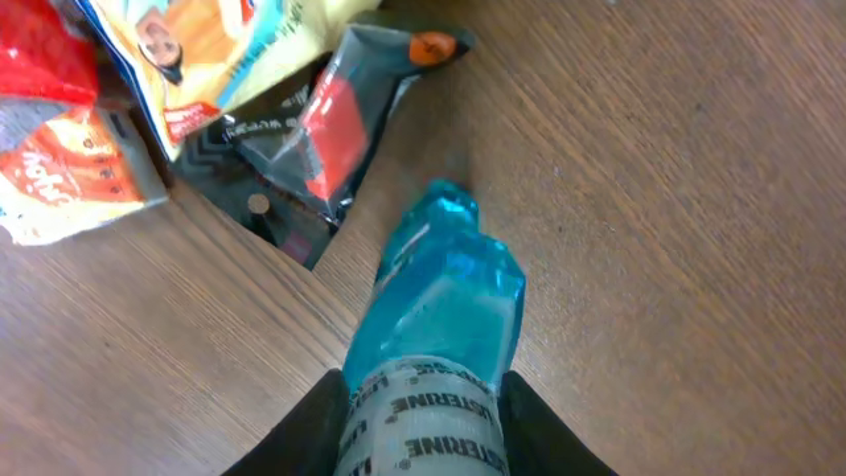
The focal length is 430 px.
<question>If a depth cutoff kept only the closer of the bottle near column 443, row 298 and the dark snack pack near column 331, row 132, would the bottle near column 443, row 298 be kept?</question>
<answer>Yes.</answer>
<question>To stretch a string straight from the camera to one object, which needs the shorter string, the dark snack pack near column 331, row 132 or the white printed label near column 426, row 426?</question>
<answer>The white printed label.</answer>
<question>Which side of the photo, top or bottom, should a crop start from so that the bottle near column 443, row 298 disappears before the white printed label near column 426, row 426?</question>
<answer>Top.</answer>
